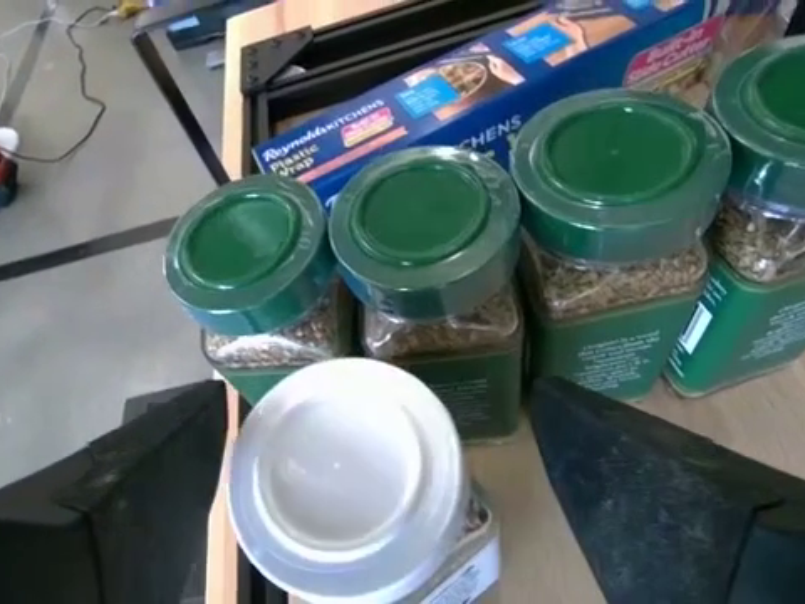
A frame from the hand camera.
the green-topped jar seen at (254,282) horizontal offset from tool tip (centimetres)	3 left
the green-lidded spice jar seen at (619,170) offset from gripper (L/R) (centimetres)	5 right
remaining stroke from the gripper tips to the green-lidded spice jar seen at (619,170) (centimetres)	2
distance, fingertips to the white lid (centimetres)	2
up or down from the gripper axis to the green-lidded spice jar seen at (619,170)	up
